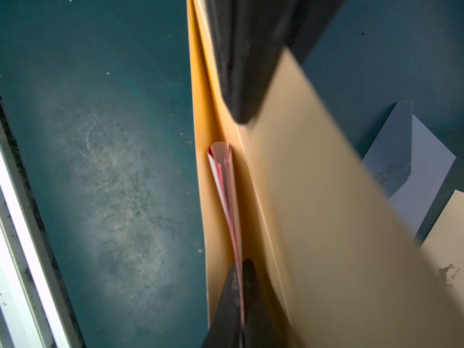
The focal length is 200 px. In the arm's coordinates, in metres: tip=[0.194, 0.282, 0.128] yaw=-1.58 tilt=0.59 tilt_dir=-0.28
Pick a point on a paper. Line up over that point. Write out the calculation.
Paper: at (463, 248)
Where the gripper would land: (235, 275)
Offset right in the image ~ 0.303 m
Offset up in the image ~ -0.030 m (as if seen from straight overhead; perspective puts the point's pixel above the landing spot)
Image right, in the arm's axes = (cos(yaw), sin(yaw)) = (cos(-1.58), sin(-1.58)) = (-0.009, -1.000)
Image up, in the arm's axes = (-sin(yaw), cos(yaw)) = (1.000, -0.009)
Move = offset right * image right + offset up * image up = 0.303 * (-0.009, -1.000) + (-0.030) * (1.000, -0.009) = (-0.033, -0.303) m
Goal = tip + move = (0.194, 0.282) + (-0.033, -0.303) = (0.161, -0.021) m
Length of the move = sqrt((-0.033)**2 + (-0.303)**2) = 0.305 m
Lined up before the move (within 0.02 m)? 0.305 >= 0.02, so no
